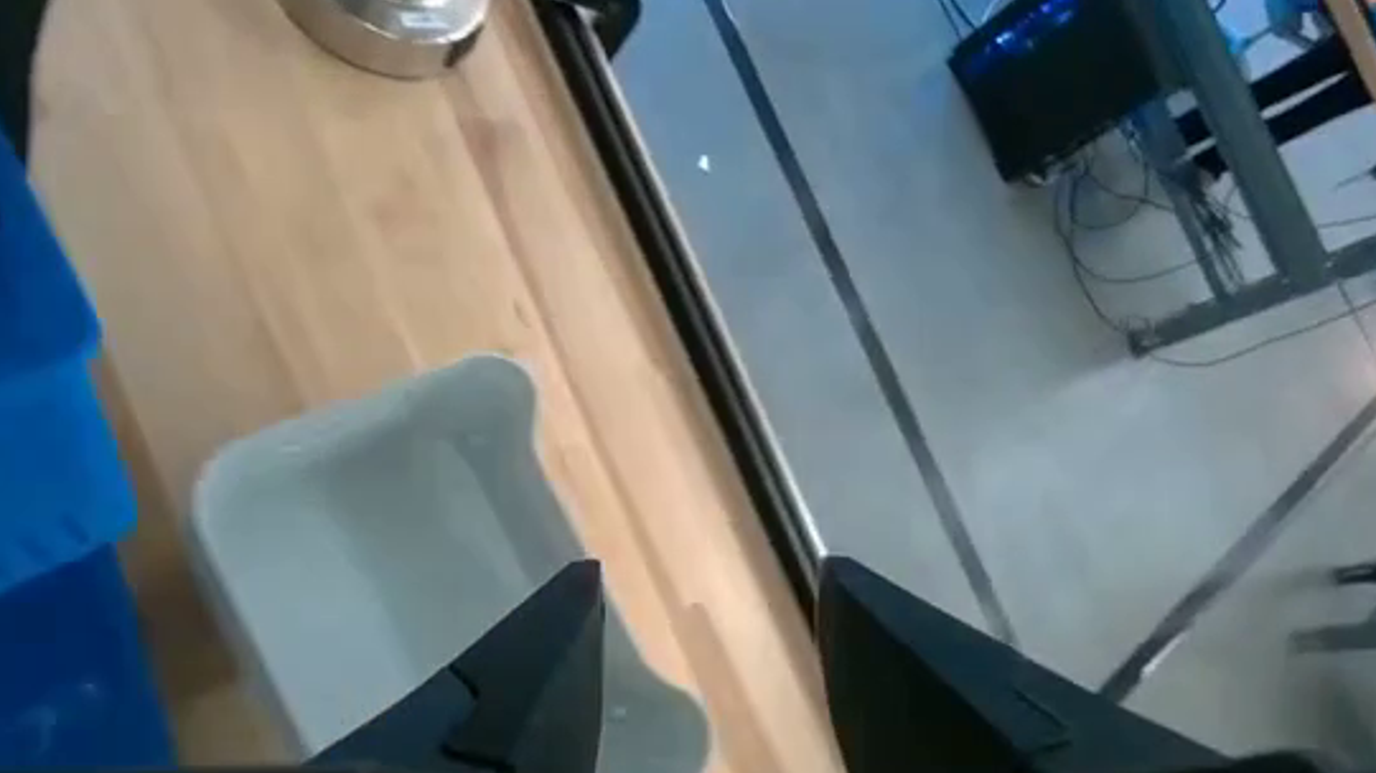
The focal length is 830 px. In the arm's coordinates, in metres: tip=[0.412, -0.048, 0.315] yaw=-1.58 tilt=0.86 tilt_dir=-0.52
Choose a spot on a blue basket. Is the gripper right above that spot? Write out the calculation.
Blue basket: at (11, 690)
Spot straight below the gripper: (307, 712)
Error right in the picture: about -0.113 m
Error up in the picture: about 0.004 m
Picture right, in the arm's axes = (cos(yaw), sin(yaw)) = (cos(-1.58), sin(-1.58)) = (-0.009, -1.000)
Picture up, in the arm's axes = (-sin(yaw), cos(yaw)) = (1.000, -0.009)
Move = error right * picture right + error up * picture up = -0.113 * (-0.009, -1.000) + 0.004 * (1.000, -0.009) = (0.005, 0.113) m
Target = tip + move = (0.412, -0.048) + (0.005, 0.113) = (0.417, 0.065) m
Distance to move = sqrt(0.005^2 + 0.113^2) = 0.113 m
Lined up (within 0.02 m)? 0.113 >= 0.02, so no
